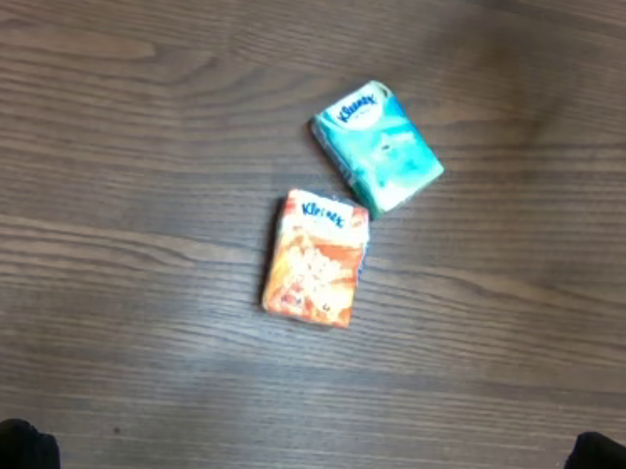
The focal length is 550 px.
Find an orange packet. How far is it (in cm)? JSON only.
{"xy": [322, 242], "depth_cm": 31.9}
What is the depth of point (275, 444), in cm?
32.9
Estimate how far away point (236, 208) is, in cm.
34.2
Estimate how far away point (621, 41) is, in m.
0.427
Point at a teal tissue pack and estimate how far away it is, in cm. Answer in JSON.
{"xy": [365, 133], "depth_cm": 33.8}
